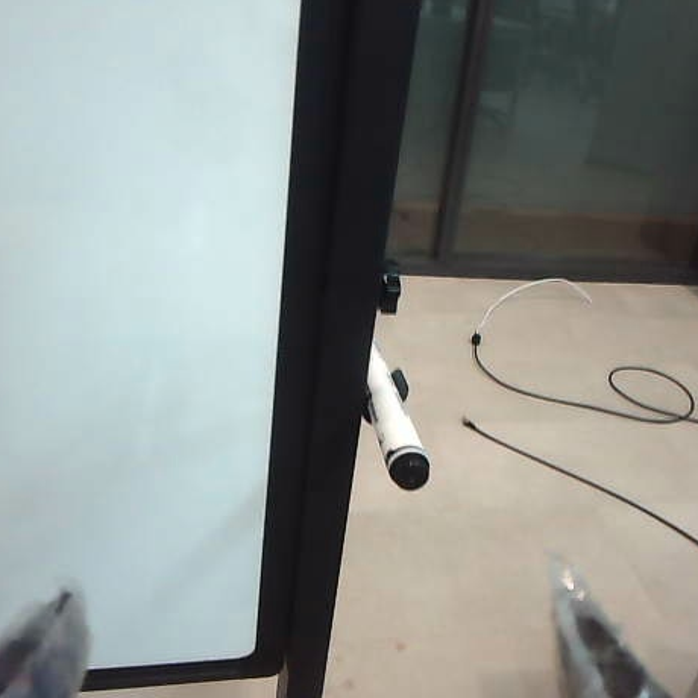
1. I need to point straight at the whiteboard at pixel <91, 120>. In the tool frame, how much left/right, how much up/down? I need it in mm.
90mm left, 22mm up
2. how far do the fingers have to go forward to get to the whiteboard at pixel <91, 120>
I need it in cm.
16.7cm
